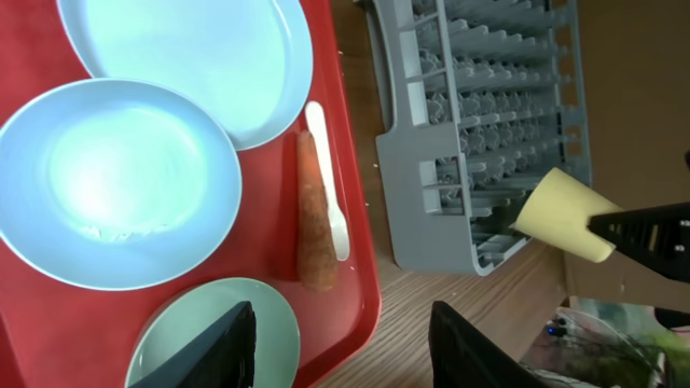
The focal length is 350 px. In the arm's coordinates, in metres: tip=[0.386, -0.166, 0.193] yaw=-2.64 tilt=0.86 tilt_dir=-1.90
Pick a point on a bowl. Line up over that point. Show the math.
Bowl: at (121, 176)
Going straight down, the gripper lands at: (172, 261)
Gap right in the picture: about -0.027 m
Gap up in the picture: about 0.054 m
Picture right, in the arm's axes = (cos(yaw), sin(yaw)) = (cos(-2.64), sin(-2.64)) = (-0.877, -0.481)
Picture up, in the arm's axes = (-sin(yaw), cos(yaw)) = (0.481, -0.877)
Move = gap right * picture right + gap up * picture up = -0.027 * (-0.877, -0.481) + 0.054 * (0.481, -0.877) = (0.050, -0.034) m
New position = tip + move = (0.386, -0.166) + (0.050, -0.034) = (0.436, -0.200) m
Length of the move = sqrt(0.050^2 + (-0.034)^2) = 0.060 m
Lined up before the move (within 0.02 m)? 0.060 >= 0.02, so no
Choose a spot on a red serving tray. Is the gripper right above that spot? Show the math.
Red serving tray: at (70, 327)
Going straight down, the gripper lands at: (172, 261)
Gap right in the picture: about -0.048 m
Gap up in the picture: about -0.041 m
Picture right, in the arm's axes = (cos(yaw), sin(yaw)) = (cos(-2.64), sin(-2.64)) = (-0.877, -0.481)
Picture up, in the arm's axes = (-sin(yaw), cos(yaw)) = (0.481, -0.877)
Move = gap right * picture right + gap up * picture up = -0.048 * (-0.877, -0.481) + (-0.041) * (0.481, -0.877) = (0.022, 0.059) m
New position = tip + move = (0.386, -0.166) + (0.022, 0.059) = (0.408, -0.107) m
Length of the move = sqrt(0.022^2 + 0.059^2) = 0.063 m
Lined up (within 0.02 m)? 0.063 >= 0.02, so no
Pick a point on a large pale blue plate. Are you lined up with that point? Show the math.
Large pale blue plate: at (219, 49)
Going straight down, the gripper lands at: (172, 261)
Gap right in the picture: about 0.035 m
Gap up in the picture: about 0.163 m
Picture right, in the arm's axes = (cos(yaw), sin(yaw)) = (cos(-2.64), sin(-2.64)) = (-0.877, -0.481)
Picture up, in the arm's axes = (-sin(yaw), cos(yaw)) = (0.481, -0.877)
Move = gap right * picture right + gap up * picture up = 0.035 * (-0.877, -0.481) + 0.163 * (0.481, -0.877) = (0.048, -0.160) m
New position = tip + move = (0.386, -0.166) + (0.048, -0.160) = (0.434, -0.326) m
Length of the move = sqrt(0.048^2 + (-0.160)^2) = 0.167 m
Lined up (within 0.02 m)? 0.167 >= 0.02, so no
